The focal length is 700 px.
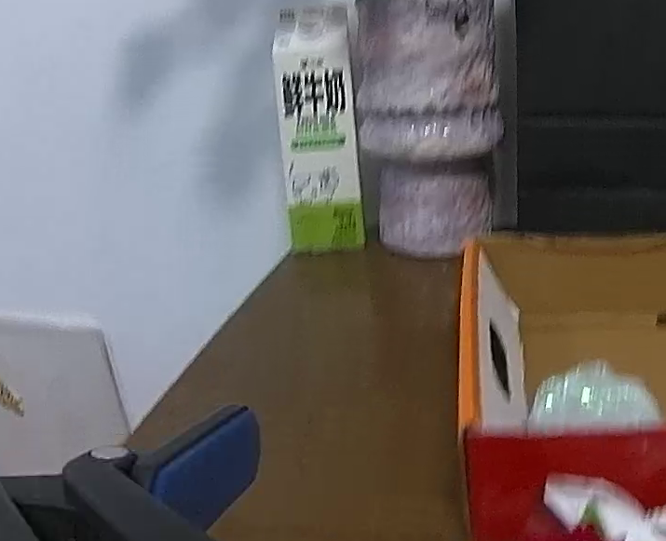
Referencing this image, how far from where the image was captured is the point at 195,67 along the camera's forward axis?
2.570 ft

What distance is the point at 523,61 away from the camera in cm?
56.3

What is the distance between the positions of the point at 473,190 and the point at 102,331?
60.0cm

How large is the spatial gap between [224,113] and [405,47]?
0.947 ft

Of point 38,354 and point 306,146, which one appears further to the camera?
point 38,354

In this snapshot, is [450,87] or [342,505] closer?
[342,505]

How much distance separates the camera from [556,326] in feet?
1.586

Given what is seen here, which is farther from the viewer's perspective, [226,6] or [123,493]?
[226,6]

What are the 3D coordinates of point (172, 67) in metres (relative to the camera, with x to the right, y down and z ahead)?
(-0.198, -0.235, 0.791)

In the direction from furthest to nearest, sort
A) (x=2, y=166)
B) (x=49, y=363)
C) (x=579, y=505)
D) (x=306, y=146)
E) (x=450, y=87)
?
(x=49, y=363) > (x=2, y=166) > (x=306, y=146) > (x=450, y=87) > (x=579, y=505)

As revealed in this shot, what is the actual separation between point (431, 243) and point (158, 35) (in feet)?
1.370

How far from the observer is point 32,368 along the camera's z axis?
104.5 cm

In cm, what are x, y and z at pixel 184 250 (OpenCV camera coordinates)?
(-19.1, -2.4, 87.9)

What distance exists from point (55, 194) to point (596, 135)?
708 millimetres

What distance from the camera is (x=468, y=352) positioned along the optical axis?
32.7 cm

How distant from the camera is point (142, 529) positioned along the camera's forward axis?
0.082 m

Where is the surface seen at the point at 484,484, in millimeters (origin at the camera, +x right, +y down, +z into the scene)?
(61, 90, 277)

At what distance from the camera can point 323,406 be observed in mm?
439

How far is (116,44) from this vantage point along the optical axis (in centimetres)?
80.2

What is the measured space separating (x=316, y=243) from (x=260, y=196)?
0.151 m

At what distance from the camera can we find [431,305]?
1.824 feet

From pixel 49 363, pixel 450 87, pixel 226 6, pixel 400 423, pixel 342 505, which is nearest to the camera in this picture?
pixel 342 505

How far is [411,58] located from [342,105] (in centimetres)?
9.5
